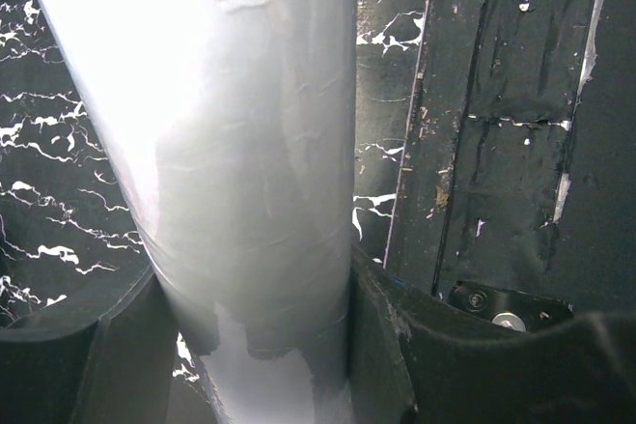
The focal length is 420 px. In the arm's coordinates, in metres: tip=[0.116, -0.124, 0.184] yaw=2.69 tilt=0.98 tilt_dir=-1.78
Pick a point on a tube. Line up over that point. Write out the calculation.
Tube: at (207, 42)
Spot straight below the gripper: (342, 232)
Gap right in the picture ≈ 0.024 m (measured parallel to the ground, though from here the point appears left of the landing spot)
Gap up in the picture ≈ 0.036 m
Picture right, in the arm's axes = (cos(yaw), sin(yaw)) = (cos(2.69), sin(2.69)) = (-0.900, 0.436)
Picture up, in the arm's axes = (-sin(yaw), cos(yaw)) = (-0.436, -0.900)
Move = gap right · picture right + gap up · picture up = 0.024 · (-0.900, 0.436) + 0.036 · (-0.436, -0.900) = (-0.037, -0.022) m
New position = tip + move = (0.116, -0.124) + (-0.037, -0.022) = (0.079, -0.146) m
Length of the move = √((-0.037)² + (-0.022)²) = 0.043 m
Already lined up (within 0.02 m)? 0.043 ≥ 0.02, so no
